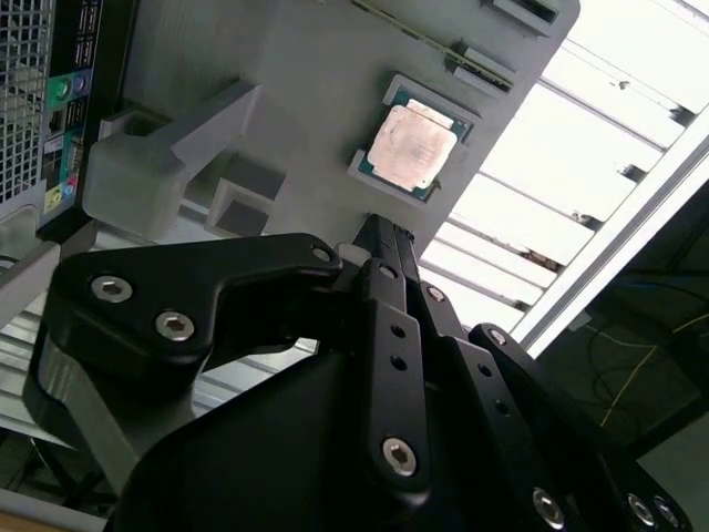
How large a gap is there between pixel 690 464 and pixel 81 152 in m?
1.962

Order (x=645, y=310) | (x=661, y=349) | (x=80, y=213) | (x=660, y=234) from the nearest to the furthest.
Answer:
(x=80, y=213) → (x=660, y=234) → (x=645, y=310) → (x=661, y=349)

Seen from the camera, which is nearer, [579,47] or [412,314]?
[412,314]

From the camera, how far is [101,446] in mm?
68

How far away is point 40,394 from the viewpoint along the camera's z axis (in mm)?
79

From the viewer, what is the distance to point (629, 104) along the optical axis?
259mm

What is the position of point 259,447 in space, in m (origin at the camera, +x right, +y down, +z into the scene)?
(-0.014, 0.027, 0.065)

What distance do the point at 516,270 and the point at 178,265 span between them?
0.283 m

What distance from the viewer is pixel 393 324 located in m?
0.097

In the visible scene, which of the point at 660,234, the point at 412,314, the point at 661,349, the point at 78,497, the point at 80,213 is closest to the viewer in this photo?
the point at 412,314

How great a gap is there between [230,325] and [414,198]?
195mm

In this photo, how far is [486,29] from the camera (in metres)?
0.235

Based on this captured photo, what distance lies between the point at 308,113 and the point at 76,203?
168mm

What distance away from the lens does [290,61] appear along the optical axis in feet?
0.819

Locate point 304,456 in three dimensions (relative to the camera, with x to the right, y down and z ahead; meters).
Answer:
(-0.007, 0.029, 0.067)

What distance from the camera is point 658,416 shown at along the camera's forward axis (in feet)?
5.059

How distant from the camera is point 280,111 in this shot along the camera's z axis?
26.4 cm

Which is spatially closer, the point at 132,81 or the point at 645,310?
the point at 132,81

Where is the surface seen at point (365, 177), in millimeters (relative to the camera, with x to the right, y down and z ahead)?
(7, -52, 272)

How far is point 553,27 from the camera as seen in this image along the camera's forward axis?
212mm

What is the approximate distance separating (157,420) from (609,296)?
1406mm

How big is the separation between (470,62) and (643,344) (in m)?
1.467

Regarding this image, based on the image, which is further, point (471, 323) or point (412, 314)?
point (471, 323)
